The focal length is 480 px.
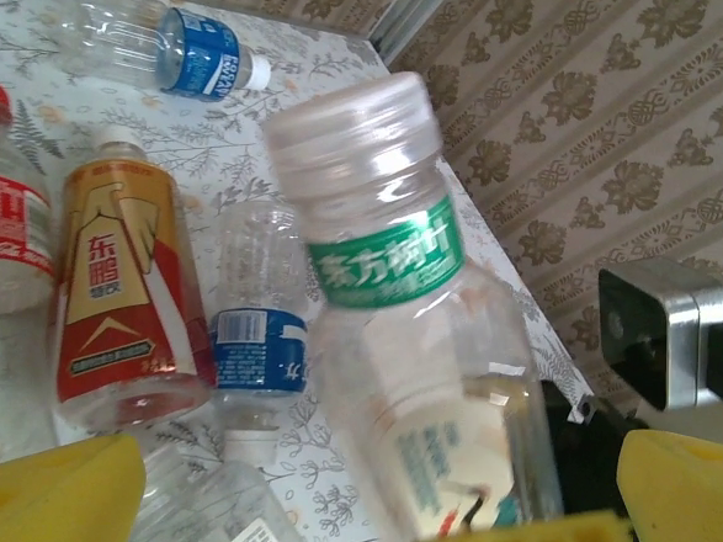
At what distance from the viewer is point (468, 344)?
116 mm

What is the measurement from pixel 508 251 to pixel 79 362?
0.61 meters

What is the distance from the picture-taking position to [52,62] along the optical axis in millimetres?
355

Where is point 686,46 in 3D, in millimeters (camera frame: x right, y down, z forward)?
(359, -248, 522)

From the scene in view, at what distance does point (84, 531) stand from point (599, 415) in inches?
6.79

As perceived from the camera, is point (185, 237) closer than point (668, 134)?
Yes

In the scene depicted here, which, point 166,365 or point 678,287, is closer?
point 678,287

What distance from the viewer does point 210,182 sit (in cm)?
38.9

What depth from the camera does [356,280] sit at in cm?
11.1

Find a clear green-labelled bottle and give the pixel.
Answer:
[386,260]

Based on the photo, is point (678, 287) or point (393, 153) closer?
point (393, 153)

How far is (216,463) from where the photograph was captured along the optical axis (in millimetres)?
285

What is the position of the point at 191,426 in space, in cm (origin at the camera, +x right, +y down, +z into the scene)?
(-10.2, 9.4, 28.7)

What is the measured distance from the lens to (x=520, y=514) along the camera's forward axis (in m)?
0.13

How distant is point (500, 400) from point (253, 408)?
0.21m

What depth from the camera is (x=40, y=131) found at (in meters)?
0.32

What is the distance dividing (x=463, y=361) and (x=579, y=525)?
6.3 centimetres

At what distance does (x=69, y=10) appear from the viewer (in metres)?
0.39
